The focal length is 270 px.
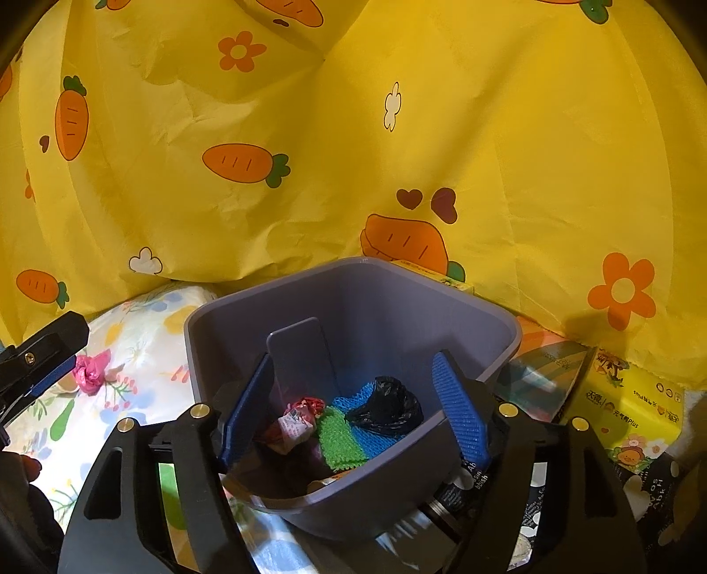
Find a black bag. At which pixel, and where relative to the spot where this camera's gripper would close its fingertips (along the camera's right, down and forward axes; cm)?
[389,407], offset (4.3, 9.9, 16.1)

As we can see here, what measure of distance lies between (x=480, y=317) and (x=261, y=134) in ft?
1.51

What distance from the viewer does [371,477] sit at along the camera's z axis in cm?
10.9

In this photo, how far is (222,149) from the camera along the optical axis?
41.2 cm

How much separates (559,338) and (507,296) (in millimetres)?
90

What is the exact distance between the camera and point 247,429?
7.4 centimetres

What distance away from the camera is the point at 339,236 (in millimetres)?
552

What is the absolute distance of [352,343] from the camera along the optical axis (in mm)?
374

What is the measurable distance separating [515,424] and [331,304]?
0.29 m

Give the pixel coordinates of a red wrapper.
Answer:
(297, 420)

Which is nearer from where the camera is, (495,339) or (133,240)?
(495,339)

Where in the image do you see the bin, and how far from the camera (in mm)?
(500, 327), 201 mm

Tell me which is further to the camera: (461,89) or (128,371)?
(128,371)

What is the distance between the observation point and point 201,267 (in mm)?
458

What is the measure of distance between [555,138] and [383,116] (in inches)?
9.29

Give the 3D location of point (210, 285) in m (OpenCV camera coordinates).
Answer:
(-0.280, -0.007, 0.493)

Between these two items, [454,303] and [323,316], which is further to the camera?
[323,316]

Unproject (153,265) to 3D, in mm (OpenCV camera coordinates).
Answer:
(-345, -42, 384)

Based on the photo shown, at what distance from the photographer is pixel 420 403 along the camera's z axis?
1.030 feet

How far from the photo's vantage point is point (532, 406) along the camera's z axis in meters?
0.23

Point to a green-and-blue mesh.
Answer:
(350,436)
